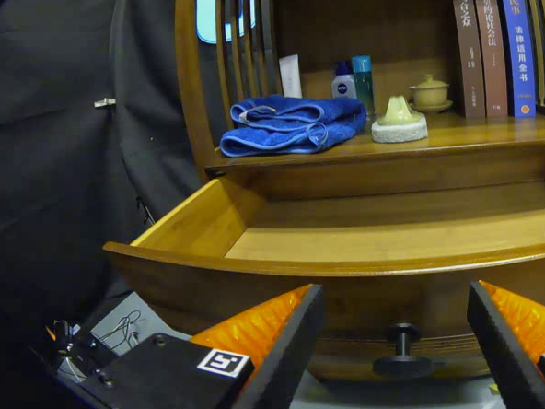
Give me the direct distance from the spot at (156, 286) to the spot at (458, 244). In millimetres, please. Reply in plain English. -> The straight-line distance between the spot at (156, 286) and the spot at (458, 244) is 315 mm.
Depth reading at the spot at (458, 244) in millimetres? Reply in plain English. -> Looking through the camera, the spot at (458, 244) is about 288 mm away.
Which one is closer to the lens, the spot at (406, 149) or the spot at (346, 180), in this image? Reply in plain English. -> Between the spot at (406, 149) and the spot at (346, 180), the one more in the foreground is the spot at (406, 149).
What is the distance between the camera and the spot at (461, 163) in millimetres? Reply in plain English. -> The depth of the spot at (461, 163) is 363 mm.
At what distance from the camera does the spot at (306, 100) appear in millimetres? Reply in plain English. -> By my estimate, the spot at (306, 100) is 456 mm from the camera.
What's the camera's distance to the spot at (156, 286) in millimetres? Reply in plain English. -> The depth of the spot at (156, 286) is 242 mm.
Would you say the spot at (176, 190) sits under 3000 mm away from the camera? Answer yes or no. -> yes
